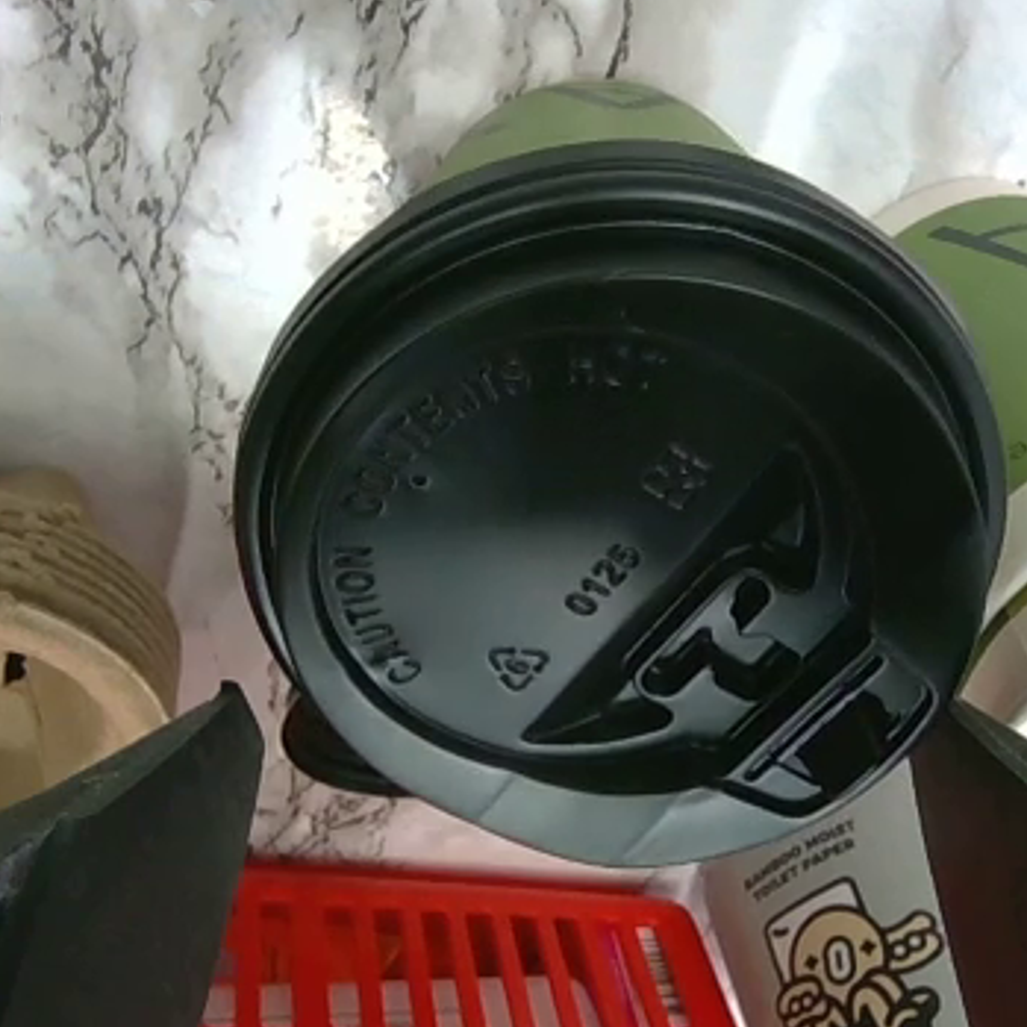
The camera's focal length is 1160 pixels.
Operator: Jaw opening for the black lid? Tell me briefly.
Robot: The real-world width of the black lid is close to 80 millimeters.
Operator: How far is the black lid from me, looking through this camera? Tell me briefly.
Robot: The distance from the camera to the black lid is 117 millimeters.
